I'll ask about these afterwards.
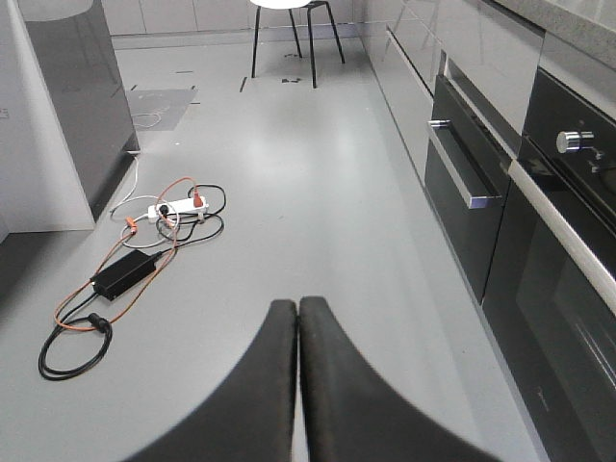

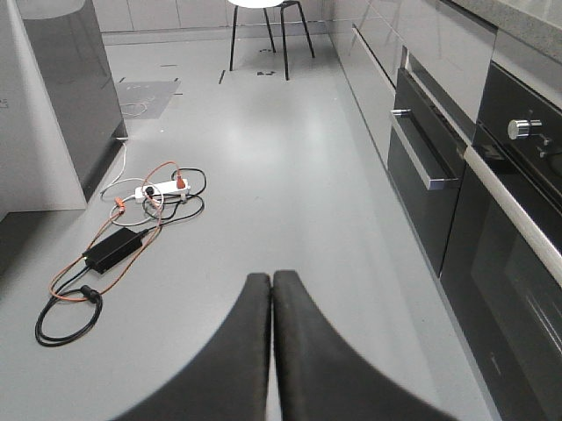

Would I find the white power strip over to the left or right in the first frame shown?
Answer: left
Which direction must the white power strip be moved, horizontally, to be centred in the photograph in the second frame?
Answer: right
